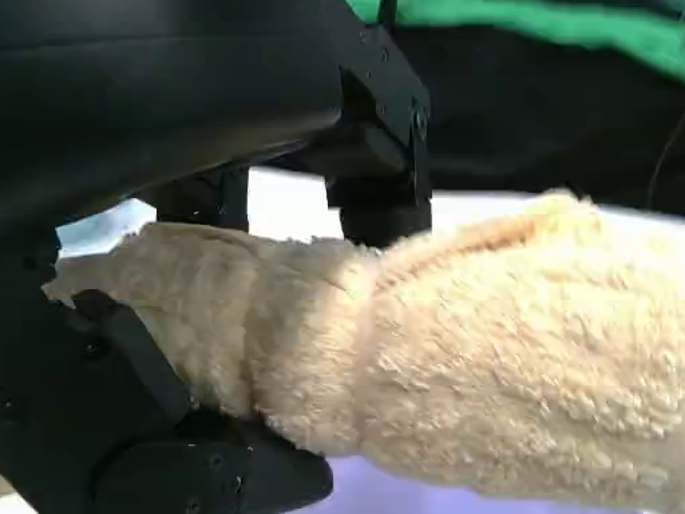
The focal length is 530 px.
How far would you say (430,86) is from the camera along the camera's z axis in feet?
2.491

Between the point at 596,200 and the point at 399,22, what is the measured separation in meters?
0.374

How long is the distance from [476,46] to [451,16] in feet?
0.171

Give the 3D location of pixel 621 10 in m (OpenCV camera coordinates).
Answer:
(0.426, -0.379, 0.793)

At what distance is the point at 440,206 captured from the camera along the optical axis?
17.95 inches

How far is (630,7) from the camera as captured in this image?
0.824 m

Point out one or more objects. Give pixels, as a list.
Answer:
- towel (505, 336)

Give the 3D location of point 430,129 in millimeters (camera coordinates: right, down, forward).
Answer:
(131, -192, 788)

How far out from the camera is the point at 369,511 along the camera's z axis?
0.213m

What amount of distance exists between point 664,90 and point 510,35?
0.205 metres

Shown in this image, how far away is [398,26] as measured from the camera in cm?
73.6

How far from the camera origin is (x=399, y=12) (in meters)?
0.728

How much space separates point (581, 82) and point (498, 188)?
0.594 feet

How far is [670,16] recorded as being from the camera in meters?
0.812

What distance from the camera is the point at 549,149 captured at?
0.735 metres
